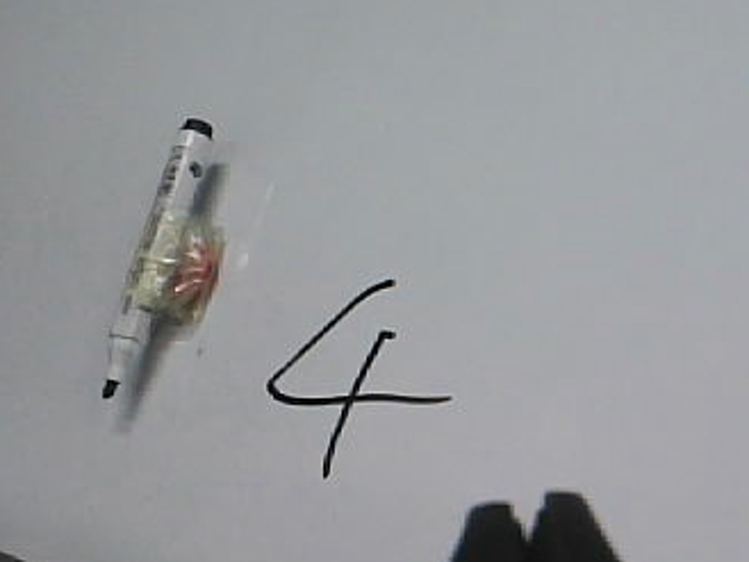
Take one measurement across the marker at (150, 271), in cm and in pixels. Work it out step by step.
Actual size: about 12.8 cm
Opposite edges: (109, 396), (200, 122)
Size in the image = sqrt((200 - 109)^2 + (396 - 122)^2) = 289 px
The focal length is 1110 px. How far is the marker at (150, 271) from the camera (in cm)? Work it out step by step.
Depth = focal length * actual size / size in the image = 1110 * 12.8 / 289 = 49.2 cm
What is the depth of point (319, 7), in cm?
53.6
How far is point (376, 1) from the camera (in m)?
0.516
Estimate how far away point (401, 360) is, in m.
0.417
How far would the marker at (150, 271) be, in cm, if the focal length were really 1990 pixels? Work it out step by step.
Depth = focal length * actual size / size in the image = 1990 * 12.8 / 289 = 88.1 cm
